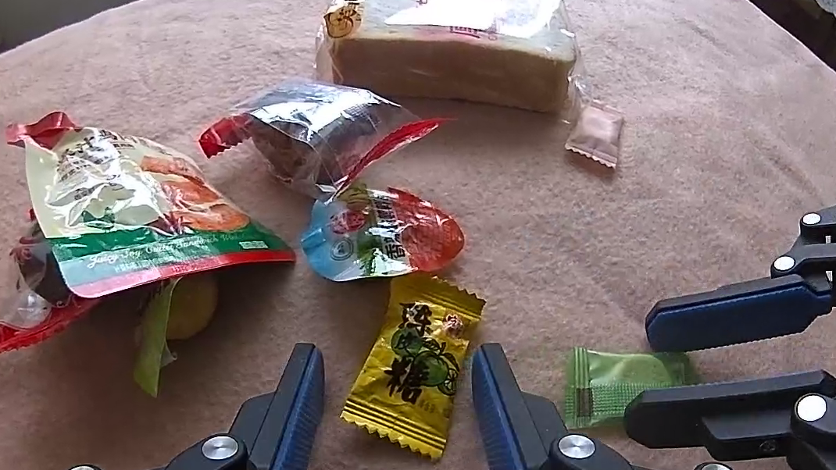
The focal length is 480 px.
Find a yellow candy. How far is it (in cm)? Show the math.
Pixel: (416, 366)
Opposite edges: (372, 344), (459, 376)
Span in the image = √((459 − 372)² + (376 − 344)²) = 93 px
Real span ≈ 2.4 cm
Distance from the camera = focal length × real span / span in the image = 480 × 2.4 / 93 = 12.4 cm
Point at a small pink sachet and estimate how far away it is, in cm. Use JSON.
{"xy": [595, 132], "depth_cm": 18.9}
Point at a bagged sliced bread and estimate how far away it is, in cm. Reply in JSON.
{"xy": [455, 26], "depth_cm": 18.4}
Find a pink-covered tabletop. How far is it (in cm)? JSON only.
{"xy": [681, 183], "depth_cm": 17.9}
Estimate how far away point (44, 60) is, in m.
0.233
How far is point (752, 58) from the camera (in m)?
0.268
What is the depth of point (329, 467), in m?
0.110
